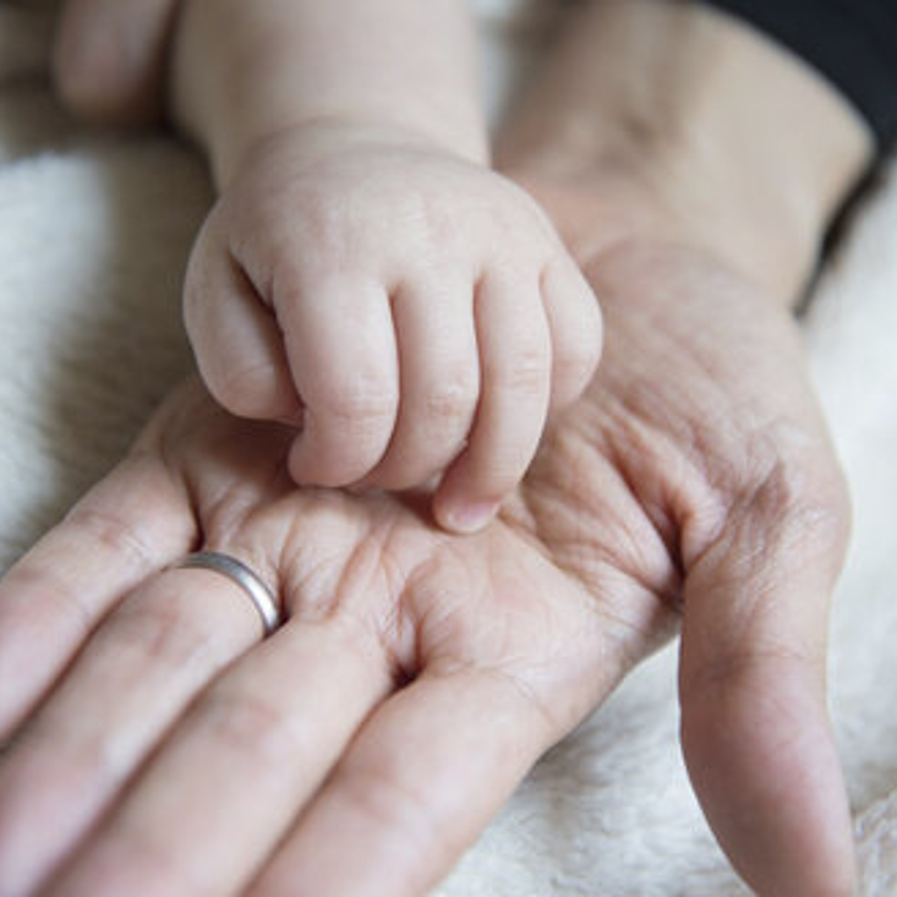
If I'm looking through this camera, how far away is the silver ring located at [242, 581]?
A: 30.9 centimeters
B: 22.1 centimeters
A: 30.9 centimeters

If I'm looking through this camera, how far away is the surface at [425, 288]?
A: 30.7 centimeters
B: 58.7 centimeters
C: 16.1 centimeters
A: 30.7 centimeters

If I'm looking through this camera, how far away is the surface at [389, 203]?
A: 146.3 centimeters
B: 14.6 centimeters
C: 67.9 centimeters
D: 31.5 centimeters
D: 31.5 centimeters

If I'm looking through this camera, how far away is the surface at [39, 616]?
A: 51.5 centimeters
B: 29.5 centimeters
B: 29.5 centimeters

If I'm looking through this camera, how far away is the surface at [343, 340]?
A: 44.0 centimeters
B: 29.9 centimeters
C: 13.8 centimeters
D: 20.3 centimeters
B: 29.9 centimeters

Estimate the true distance between the surface at [425, 288] and the silver ring located at [242, 581].
A: 12.2 centimeters
B: 6.1 centimeters
B: 6.1 centimeters

How far is the surface at [389, 203] away from the surface at [39, 616]?
A: 5.3 centimeters
B: 9.5 centimeters
C: 16.9 centimeters
D: 3.0 centimeters
B: 9.5 centimeters

